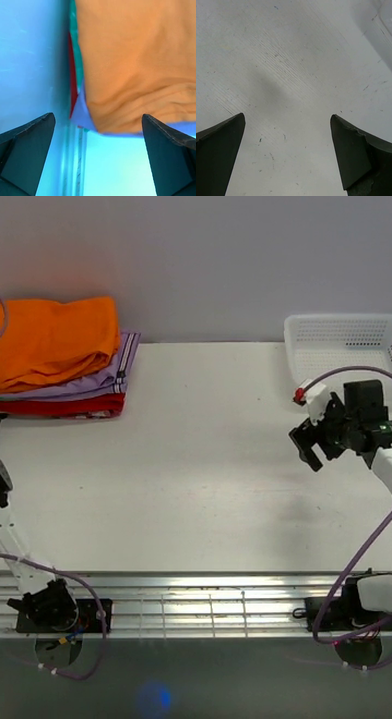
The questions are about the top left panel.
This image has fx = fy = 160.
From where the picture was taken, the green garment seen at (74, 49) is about 11 inches away.
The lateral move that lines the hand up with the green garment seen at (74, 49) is 2 inches left.
